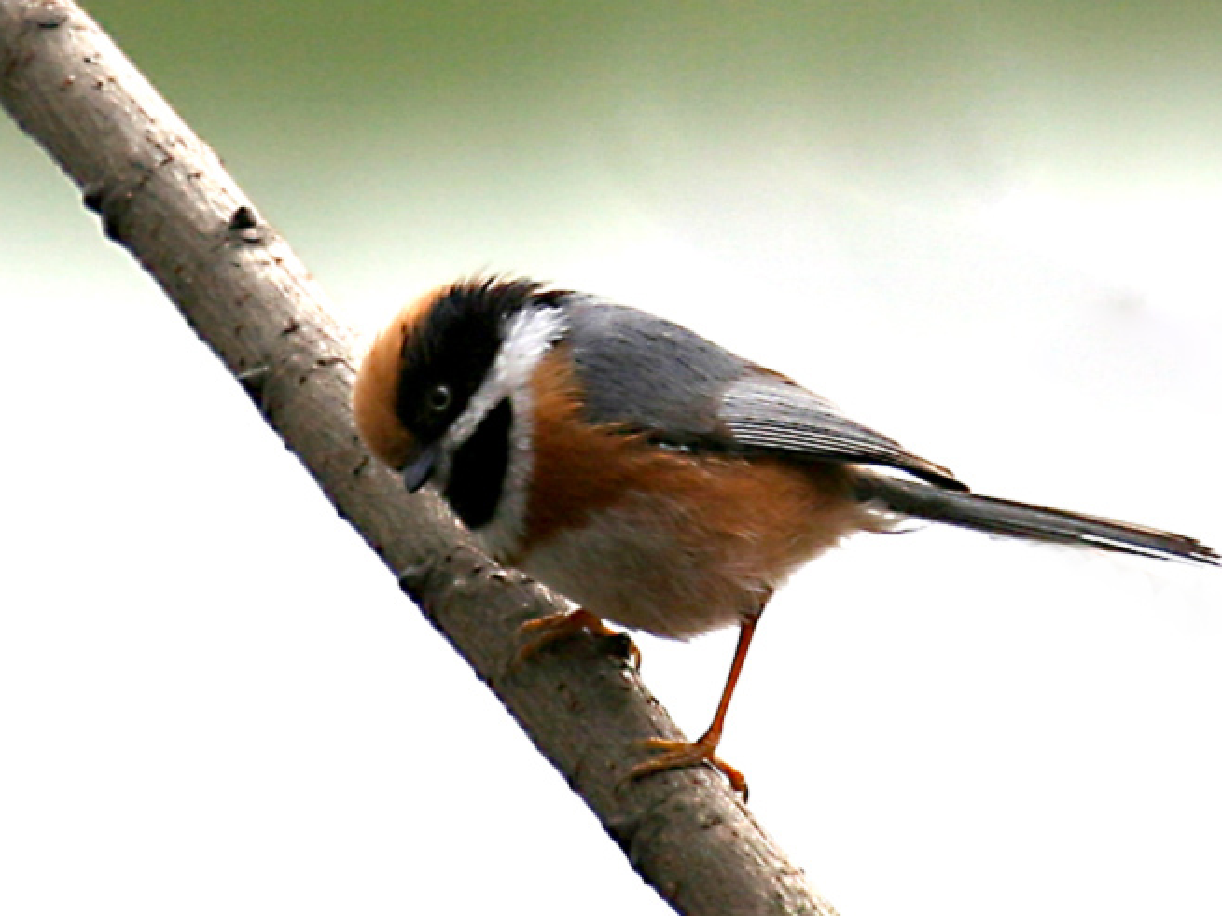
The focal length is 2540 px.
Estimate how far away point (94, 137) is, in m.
0.286
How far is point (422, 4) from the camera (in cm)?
37.3
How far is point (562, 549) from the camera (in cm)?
28.1
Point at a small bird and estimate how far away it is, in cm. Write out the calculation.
Position in the image: (653, 465)
Edge pixels: (355, 383), (1213, 562)
Apparent size = sqrt((1213 - 355)^2 + (562 - 383)^2) = 876 px
True size: about 9.9 cm
Distance from the camera = focal length * true size / apparent size = 2540 * 9.9 / 876 = 28.7 cm
